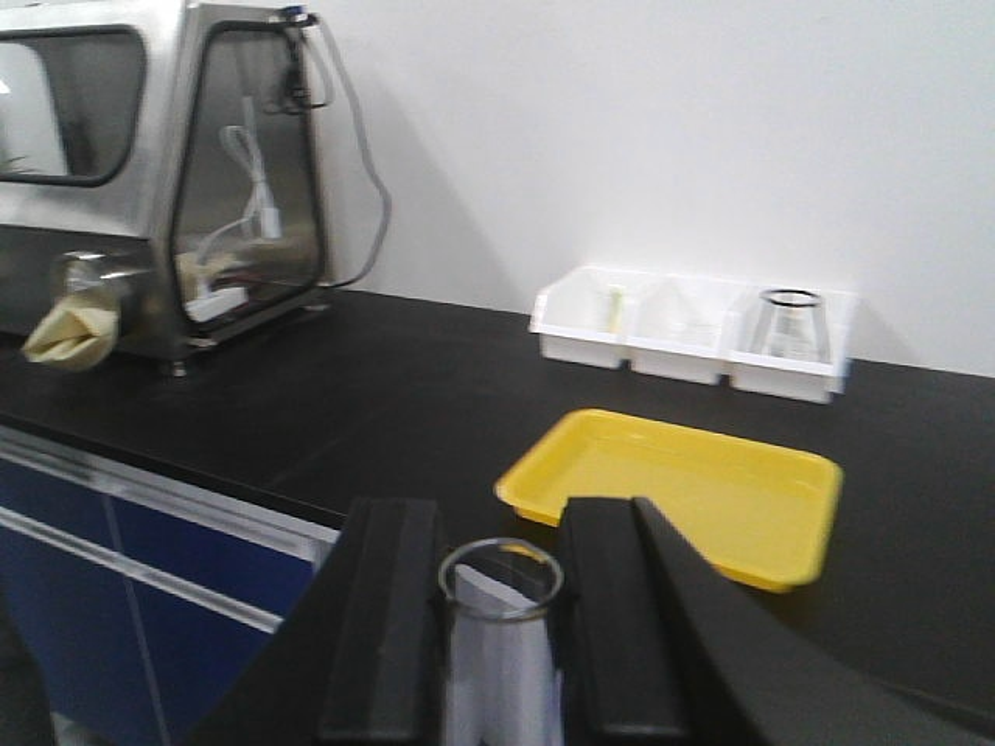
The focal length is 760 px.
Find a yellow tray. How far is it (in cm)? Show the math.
Pixel: (754, 504)
Endpoints: (522, 457), (829, 531)
Span in the image = √((829 − 522)² + (531 − 457)²) = 316 px
True span ≈ 34.4 cm
Distance = focal length × true span ÷ span in the image = 760 × 34.4 ÷ 316 = 82.7 cm
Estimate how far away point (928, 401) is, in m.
1.124
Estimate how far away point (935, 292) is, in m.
1.203
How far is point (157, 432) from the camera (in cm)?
109.4
